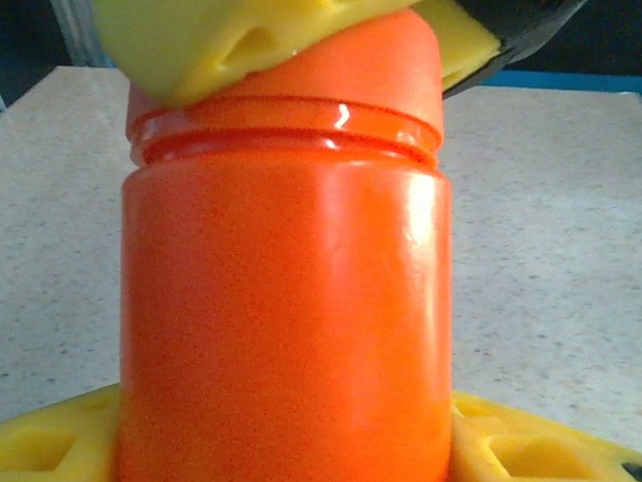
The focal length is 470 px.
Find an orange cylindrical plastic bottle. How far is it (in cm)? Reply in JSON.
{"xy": [285, 202], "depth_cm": 5.3}
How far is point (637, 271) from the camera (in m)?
0.329
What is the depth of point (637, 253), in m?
0.341
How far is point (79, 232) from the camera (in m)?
0.392
